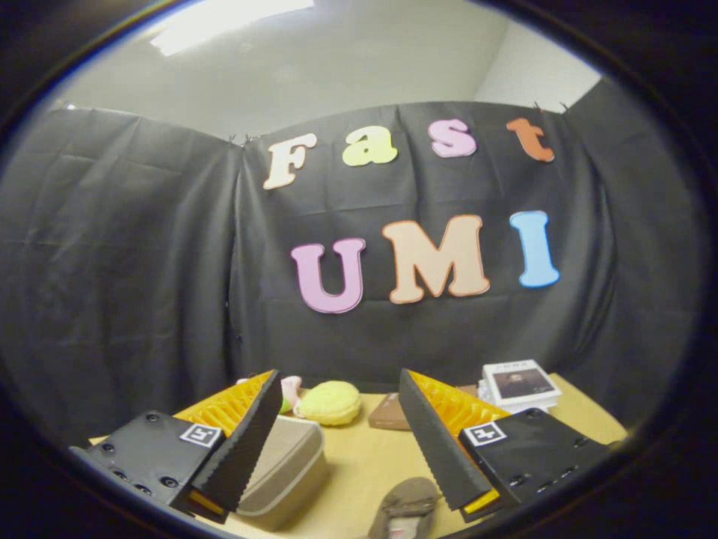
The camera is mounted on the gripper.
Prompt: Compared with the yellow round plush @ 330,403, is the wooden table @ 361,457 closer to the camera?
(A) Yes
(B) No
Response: (A) Yes

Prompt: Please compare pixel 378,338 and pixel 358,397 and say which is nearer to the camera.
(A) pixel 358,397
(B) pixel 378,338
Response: (A) pixel 358,397

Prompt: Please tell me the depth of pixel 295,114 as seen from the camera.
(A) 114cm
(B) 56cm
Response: (A) 114cm

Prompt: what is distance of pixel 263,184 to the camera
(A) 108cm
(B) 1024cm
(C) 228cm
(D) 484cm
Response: (A) 108cm

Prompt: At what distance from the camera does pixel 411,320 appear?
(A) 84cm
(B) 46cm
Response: (A) 84cm

